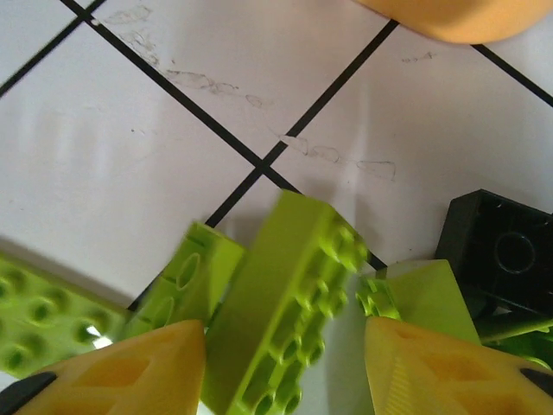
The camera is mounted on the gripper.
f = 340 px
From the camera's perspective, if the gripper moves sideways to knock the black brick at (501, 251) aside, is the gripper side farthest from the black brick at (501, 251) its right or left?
left
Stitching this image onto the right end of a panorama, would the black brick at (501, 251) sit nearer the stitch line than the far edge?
no
